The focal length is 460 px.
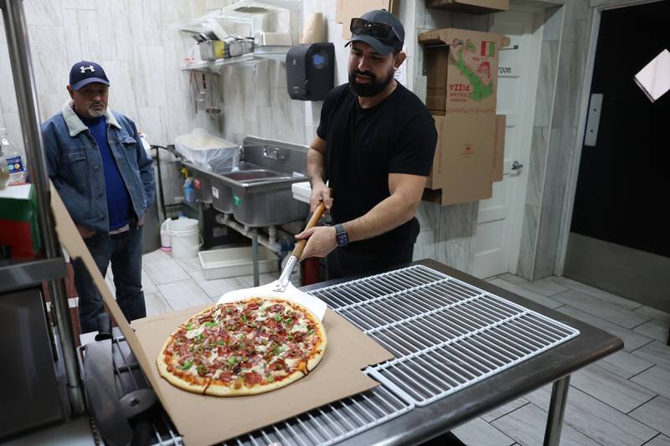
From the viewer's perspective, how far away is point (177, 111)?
4.79 metres

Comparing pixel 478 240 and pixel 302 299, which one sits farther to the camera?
pixel 478 240

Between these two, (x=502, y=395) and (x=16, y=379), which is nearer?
(x=16, y=379)

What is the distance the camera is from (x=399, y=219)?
1627mm

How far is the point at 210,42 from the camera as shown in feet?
12.8

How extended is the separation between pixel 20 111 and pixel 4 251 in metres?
0.22

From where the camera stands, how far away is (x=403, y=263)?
185cm

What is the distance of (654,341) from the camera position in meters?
2.91

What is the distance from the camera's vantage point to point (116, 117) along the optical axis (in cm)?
250

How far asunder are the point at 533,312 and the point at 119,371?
42.4 inches

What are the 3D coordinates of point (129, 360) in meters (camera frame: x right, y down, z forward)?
(-0.47, 0.32, 1.05)

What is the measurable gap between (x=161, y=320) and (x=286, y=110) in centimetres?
283

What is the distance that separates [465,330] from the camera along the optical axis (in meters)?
1.18

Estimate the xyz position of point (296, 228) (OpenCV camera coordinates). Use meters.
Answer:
(-0.32, 0.05, 3.80)

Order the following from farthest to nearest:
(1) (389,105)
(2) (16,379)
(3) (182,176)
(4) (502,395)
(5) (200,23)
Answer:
(3) (182,176)
(5) (200,23)
(1) (389,105)
(4) (502,395)
(2) (16,379)

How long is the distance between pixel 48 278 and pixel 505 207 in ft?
11.8

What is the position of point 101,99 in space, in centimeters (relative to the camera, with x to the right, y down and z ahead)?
(-118, -62, 230)

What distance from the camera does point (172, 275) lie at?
389 centimetres

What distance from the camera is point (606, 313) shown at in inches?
129

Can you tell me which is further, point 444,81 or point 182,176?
point 182,176

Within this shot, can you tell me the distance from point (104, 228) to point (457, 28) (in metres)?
2.32

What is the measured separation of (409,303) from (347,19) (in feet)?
6.80

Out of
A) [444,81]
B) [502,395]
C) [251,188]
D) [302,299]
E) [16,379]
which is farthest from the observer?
[251,188]
